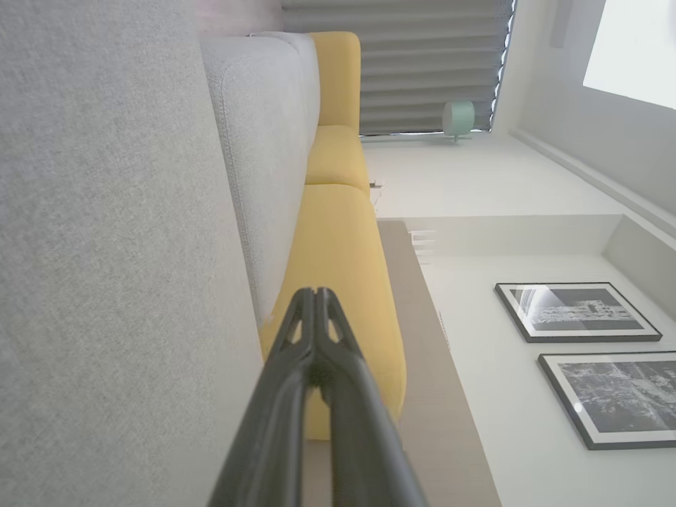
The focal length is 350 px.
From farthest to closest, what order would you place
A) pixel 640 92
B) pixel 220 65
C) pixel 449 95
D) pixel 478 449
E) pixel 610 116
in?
pixel 449 95 > pixel 610 116 > pixel 640 92 > pixel 478 449 > pixel 220 65

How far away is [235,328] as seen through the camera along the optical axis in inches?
14.96

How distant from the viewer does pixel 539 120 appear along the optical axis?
11.156 ft

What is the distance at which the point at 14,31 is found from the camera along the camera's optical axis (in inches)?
4.88

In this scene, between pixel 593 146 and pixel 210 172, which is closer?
pixel 210 172

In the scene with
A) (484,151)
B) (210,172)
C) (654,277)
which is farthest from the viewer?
(484,151)

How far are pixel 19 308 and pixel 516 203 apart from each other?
2.497m

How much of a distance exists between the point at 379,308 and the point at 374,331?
0.093m

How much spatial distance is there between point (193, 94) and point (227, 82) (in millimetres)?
267

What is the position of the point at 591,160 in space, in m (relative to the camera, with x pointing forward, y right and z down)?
(2.717, 1.918, -0.700)

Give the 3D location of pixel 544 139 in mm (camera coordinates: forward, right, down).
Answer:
(3316, 1902, -1056)

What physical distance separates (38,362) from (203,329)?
159 millimetres

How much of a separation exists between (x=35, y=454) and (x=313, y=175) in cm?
171.8

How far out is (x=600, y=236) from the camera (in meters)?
2.180

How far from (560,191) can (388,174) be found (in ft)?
3.858

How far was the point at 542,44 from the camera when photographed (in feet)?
11.072

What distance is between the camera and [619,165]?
245.9cm

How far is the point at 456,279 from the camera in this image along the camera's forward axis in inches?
80.42

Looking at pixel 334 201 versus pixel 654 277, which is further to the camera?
pixel 654 277

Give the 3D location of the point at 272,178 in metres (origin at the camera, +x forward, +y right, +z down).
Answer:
(0.702, -0.135, -0.153)

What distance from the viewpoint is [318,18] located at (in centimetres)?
322.9

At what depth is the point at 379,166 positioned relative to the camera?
114.32 inches

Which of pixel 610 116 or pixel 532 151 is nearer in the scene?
pixel 610 116
